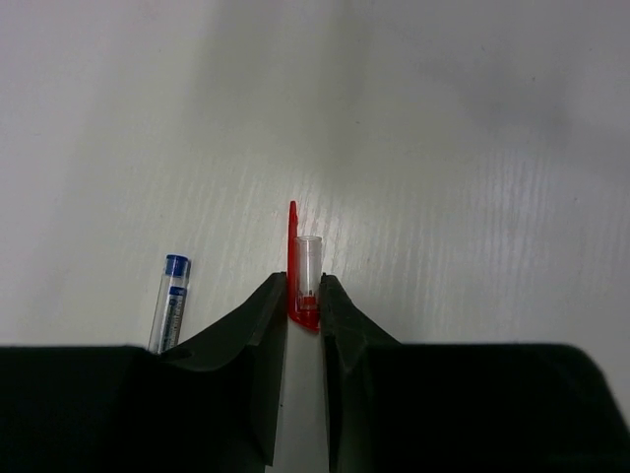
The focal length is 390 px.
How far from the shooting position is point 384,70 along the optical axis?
0.555ft

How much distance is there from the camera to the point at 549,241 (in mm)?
154

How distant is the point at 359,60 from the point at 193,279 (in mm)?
118

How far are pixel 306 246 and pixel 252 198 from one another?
30mm

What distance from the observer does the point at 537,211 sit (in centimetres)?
15.6

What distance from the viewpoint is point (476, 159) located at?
0.161m

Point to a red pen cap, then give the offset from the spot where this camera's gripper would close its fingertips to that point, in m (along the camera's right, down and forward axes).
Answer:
(307, 258), offset (0.002, -0.010, 0.003)

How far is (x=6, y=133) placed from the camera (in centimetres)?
16.5

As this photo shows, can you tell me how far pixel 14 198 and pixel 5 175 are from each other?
1.1 cm

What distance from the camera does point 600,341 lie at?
14.7 cm

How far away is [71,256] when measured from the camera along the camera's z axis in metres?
0.155

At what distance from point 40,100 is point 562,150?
0.227 metres

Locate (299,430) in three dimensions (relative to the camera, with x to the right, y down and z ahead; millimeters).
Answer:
(-7, 71, 142)

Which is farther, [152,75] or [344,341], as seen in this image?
[152,75]

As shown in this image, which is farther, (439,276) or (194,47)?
(194,47)

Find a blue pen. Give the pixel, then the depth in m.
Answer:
(173, 297), 0.149 m

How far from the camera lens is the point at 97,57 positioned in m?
0.172

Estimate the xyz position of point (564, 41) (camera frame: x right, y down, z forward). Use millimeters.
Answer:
(110, -87, 171)

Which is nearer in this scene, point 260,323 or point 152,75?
point 260,323
